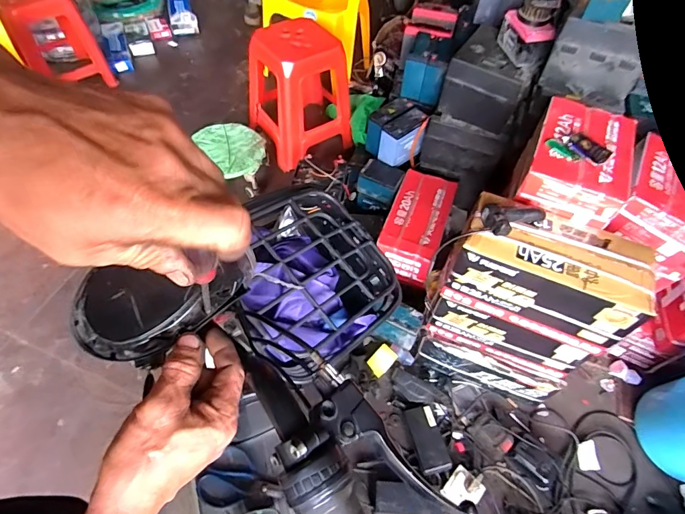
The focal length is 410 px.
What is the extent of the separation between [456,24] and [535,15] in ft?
1.361

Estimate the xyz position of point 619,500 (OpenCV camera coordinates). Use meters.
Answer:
(0.729, 0.640, 1.086)

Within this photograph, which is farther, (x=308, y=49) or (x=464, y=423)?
(x=308, y=49)

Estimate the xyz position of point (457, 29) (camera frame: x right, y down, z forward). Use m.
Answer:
(0.427, -0.842, 1.528)

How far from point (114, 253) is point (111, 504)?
0.166 m

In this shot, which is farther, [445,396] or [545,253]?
[445,396]

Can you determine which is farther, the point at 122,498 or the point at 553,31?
the point at 553,31

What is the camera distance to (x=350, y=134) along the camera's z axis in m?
1.785

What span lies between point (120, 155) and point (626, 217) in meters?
1.106

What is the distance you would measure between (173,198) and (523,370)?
114.9 cm

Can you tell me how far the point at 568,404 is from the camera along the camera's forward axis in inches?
48.86

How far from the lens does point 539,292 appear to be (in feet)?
2.887

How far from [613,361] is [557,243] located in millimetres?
679

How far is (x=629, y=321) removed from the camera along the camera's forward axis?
2.716ft

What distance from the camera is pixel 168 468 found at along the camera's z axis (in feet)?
0.873

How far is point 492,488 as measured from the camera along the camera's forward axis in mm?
1107

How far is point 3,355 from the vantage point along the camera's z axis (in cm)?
125.6

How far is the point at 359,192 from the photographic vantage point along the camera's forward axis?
5.207ft

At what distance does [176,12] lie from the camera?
234.7cm

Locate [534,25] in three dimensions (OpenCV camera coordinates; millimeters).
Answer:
(555, -668, 1195)

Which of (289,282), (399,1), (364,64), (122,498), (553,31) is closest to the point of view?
(122,498)

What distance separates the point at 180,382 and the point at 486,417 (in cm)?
108.5

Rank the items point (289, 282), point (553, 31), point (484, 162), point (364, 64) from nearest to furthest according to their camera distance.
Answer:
point (289, 282)
point (553, 31)
point (484, 162)
point (364, 64)
